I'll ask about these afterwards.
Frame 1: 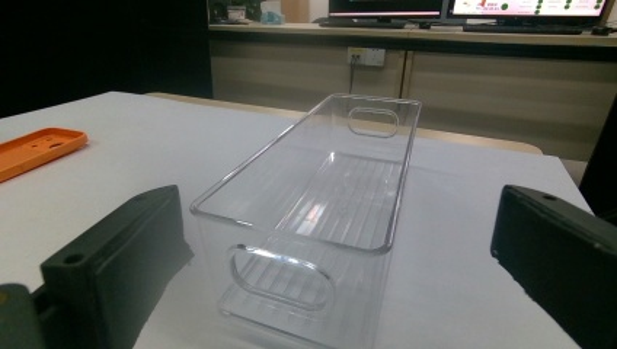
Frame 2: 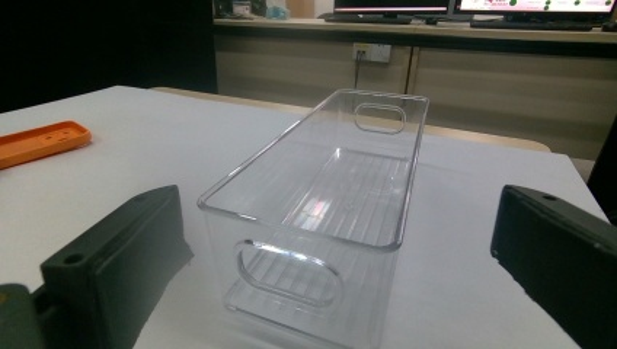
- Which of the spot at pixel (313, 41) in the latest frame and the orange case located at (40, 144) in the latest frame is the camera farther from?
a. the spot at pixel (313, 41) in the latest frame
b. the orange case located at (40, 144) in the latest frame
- a
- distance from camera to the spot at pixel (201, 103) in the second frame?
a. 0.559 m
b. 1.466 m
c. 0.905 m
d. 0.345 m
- a
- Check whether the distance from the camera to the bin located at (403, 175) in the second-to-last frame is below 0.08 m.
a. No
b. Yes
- a
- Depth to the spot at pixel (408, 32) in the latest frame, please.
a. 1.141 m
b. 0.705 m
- a
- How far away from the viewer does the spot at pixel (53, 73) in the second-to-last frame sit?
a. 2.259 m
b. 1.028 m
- b
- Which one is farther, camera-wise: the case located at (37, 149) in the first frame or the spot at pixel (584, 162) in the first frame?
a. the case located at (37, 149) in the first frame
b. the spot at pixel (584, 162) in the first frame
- b
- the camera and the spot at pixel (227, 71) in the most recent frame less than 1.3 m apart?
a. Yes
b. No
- b
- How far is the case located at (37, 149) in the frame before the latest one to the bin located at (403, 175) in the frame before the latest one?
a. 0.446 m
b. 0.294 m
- a
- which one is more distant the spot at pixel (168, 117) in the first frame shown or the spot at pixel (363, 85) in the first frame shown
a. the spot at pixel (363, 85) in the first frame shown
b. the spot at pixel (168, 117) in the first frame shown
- a
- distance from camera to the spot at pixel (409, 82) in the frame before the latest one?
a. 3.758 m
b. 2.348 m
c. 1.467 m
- c
